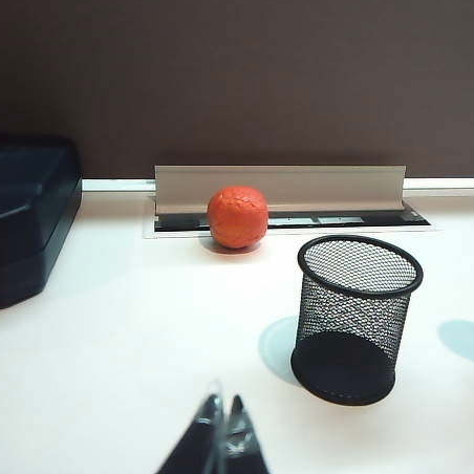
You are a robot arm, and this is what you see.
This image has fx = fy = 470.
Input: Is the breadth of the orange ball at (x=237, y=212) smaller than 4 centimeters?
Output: No
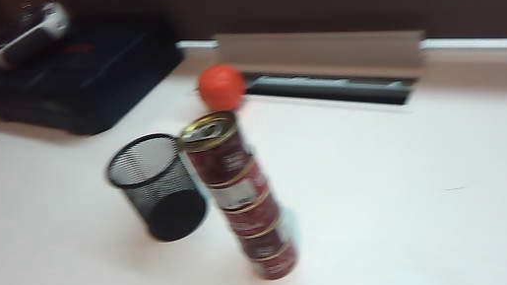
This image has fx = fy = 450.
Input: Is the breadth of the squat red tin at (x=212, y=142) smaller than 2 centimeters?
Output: No
